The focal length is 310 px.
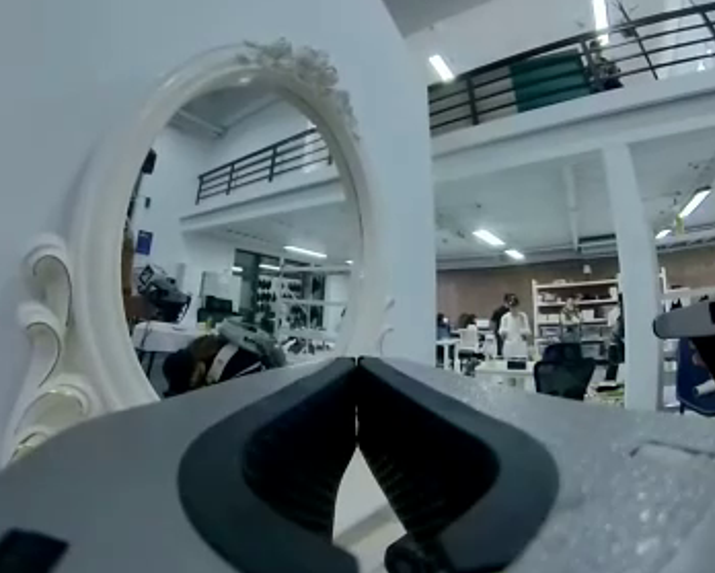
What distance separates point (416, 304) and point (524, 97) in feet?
9.12

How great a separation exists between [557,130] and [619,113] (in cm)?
53.6

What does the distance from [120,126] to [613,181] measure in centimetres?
282.1

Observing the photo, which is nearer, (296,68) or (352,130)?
(296,68)

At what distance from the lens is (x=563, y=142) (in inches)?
82.72

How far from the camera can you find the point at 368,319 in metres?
0.65

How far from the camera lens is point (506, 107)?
244.8cm

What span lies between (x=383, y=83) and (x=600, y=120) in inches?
92.13

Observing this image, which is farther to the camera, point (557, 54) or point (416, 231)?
point (557, 54)

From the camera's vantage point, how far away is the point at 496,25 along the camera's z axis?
2915 mm

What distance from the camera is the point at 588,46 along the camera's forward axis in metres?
1.99

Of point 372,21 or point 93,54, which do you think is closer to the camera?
point 93,54

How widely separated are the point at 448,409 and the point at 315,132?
0.58m

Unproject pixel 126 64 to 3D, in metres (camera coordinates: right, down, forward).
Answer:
(-0.280, -0.242, 0.251)

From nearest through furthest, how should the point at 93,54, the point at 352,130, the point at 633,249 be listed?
the point at 93,54, the point at 352,130, the point at 633,249

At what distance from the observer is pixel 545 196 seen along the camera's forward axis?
3.10m

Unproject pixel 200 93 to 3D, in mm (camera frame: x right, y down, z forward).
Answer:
(-209, -239, 323)

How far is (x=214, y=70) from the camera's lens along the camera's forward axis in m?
0.33

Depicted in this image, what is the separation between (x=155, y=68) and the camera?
27.5 cm

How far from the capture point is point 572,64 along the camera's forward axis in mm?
2084

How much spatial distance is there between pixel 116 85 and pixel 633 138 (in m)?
2.98

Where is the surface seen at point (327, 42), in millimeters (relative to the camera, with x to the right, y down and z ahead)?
(-66, -515, 524)

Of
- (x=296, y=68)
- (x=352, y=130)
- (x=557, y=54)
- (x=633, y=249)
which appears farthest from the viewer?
(x=557, y=54)
